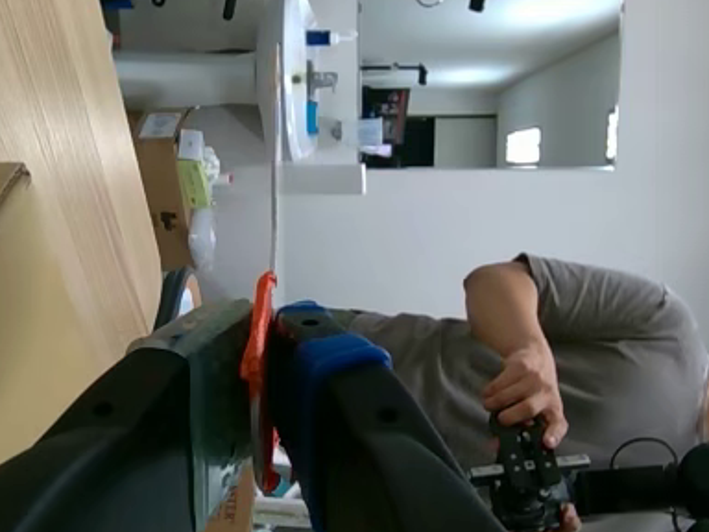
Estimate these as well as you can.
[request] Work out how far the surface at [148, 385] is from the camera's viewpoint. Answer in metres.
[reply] Roughly 0.092 metres.
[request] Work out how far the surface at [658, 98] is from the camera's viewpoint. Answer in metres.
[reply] Roughly 2.486 metres.
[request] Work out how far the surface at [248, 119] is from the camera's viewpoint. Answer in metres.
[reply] Roughly 2.372 metres.
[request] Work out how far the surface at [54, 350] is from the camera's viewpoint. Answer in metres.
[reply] Roughly 0.184 metres.
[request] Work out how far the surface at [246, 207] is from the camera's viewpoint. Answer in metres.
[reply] Roughly 2.399 metres.
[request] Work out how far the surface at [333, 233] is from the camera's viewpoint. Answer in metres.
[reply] Roughly 2.591 metres.
